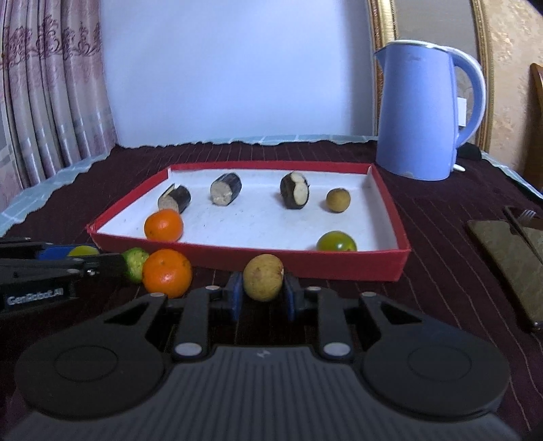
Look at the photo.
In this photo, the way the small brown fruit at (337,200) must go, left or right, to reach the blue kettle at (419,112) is right.
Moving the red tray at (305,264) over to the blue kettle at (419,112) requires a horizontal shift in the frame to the right.
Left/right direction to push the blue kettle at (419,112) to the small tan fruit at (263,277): left.
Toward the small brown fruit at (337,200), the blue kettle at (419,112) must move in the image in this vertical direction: down.
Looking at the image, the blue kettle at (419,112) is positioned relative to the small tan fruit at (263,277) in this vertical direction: up.
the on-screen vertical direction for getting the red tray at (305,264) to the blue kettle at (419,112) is up
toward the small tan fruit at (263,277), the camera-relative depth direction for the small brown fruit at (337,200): closer
